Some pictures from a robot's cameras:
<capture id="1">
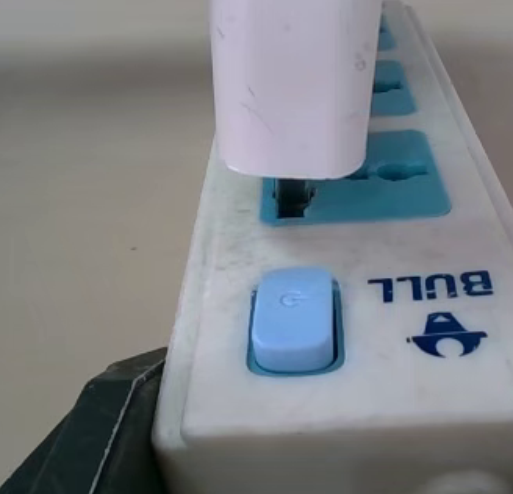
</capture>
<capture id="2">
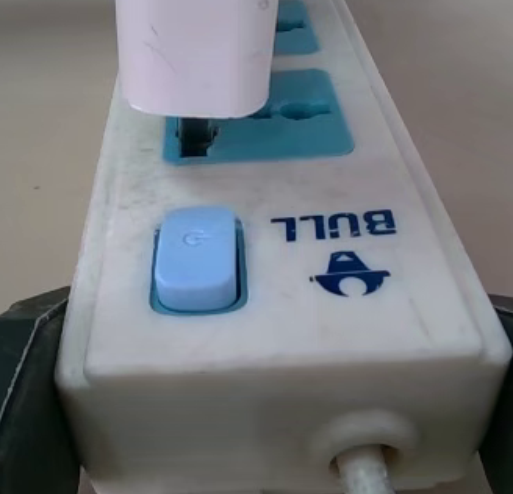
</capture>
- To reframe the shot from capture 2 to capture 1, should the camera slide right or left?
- left
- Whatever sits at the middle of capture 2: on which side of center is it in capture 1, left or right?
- right
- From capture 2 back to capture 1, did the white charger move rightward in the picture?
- yes
